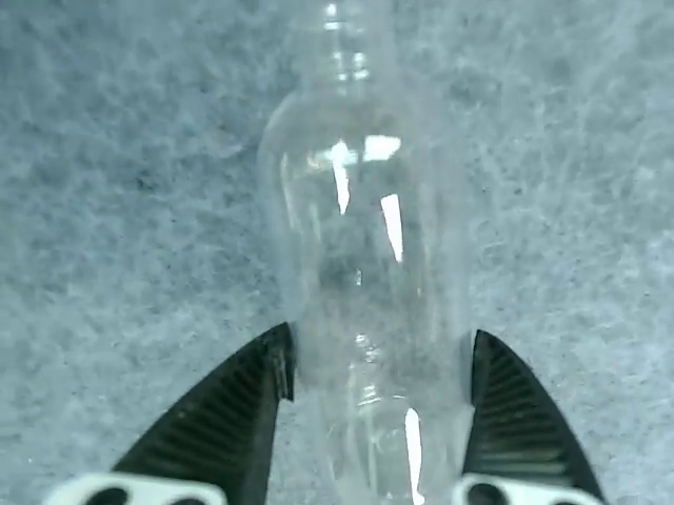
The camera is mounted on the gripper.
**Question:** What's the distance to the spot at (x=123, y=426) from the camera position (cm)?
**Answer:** ~14.8 centimetres

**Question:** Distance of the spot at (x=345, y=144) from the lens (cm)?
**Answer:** ~9.9 centimetres

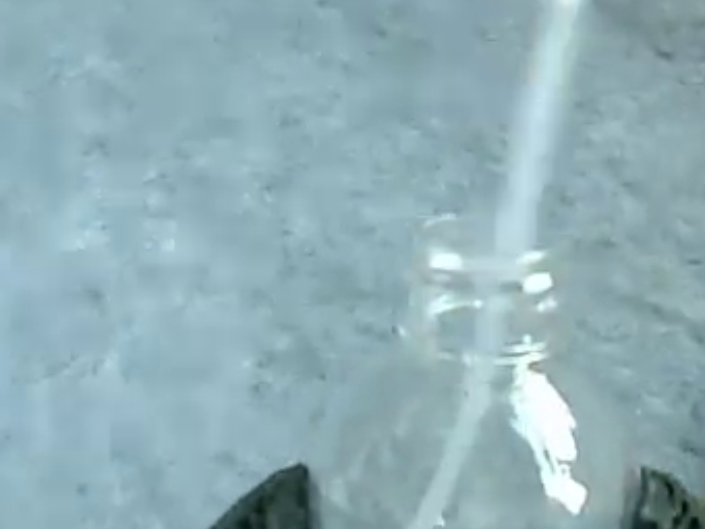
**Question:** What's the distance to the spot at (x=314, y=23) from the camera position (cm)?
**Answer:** ~34.0 centimetres

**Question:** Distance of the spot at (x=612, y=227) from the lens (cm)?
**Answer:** ~28.1 centimetres

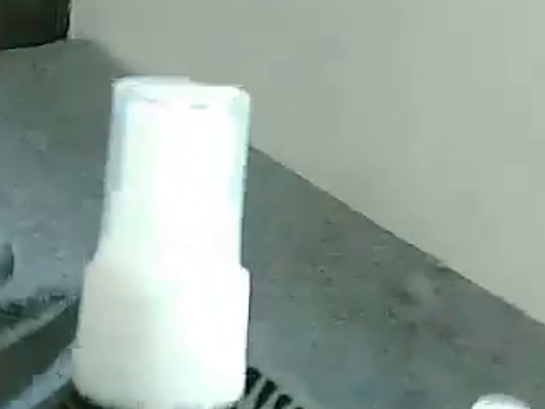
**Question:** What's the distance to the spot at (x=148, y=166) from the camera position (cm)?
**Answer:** ~9.8 centimetres

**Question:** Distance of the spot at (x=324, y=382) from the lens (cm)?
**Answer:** ~42.2 centimetres

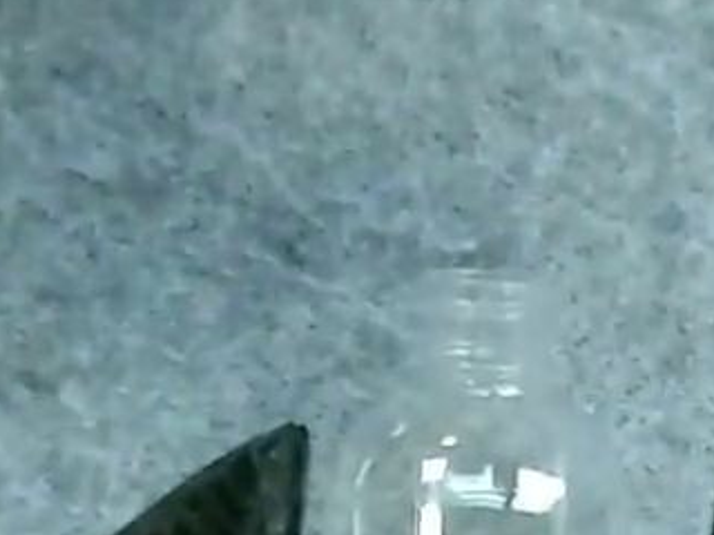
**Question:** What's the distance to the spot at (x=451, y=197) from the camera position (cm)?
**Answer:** ~14.8 centimetres

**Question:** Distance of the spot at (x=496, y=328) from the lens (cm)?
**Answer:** ~15.1 centimetres

